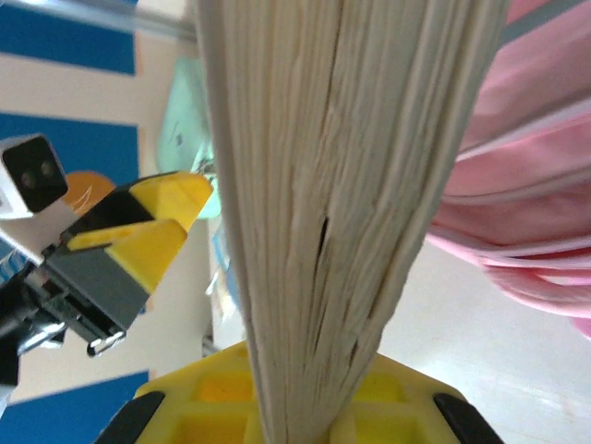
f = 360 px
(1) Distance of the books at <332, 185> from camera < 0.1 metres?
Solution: Yes
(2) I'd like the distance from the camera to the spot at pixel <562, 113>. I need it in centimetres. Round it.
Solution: Approx. 19 centimetres
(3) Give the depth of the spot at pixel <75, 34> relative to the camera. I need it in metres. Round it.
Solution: Approx. 0.73 metres
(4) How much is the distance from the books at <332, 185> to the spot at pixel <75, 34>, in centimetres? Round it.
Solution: Approx. 90 centimetres
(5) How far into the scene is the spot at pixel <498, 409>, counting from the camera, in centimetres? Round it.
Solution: Approx. 28 centimetres
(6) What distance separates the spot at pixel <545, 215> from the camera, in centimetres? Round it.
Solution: Approx. 20 centimetres
